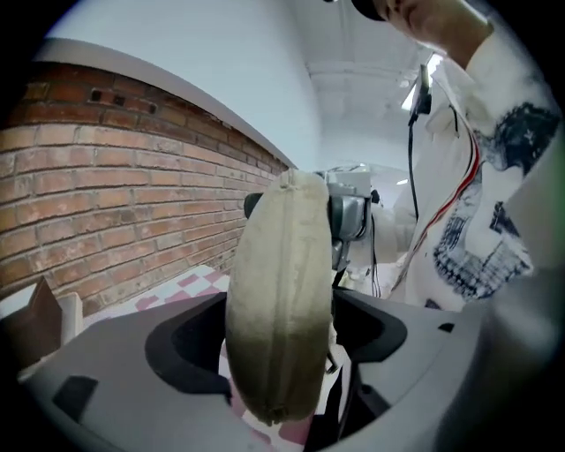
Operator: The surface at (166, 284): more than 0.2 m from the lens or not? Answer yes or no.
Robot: Yes.
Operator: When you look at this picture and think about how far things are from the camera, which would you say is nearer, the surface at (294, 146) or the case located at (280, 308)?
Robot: The case located at (280, 308).
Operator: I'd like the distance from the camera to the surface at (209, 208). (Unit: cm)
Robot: 58.6 cm.
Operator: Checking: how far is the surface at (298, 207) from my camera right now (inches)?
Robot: 2.9 in.
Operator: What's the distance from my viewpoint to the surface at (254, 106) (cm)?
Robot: 49.9 cm.
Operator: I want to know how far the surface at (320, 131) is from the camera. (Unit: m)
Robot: 2.250 m.
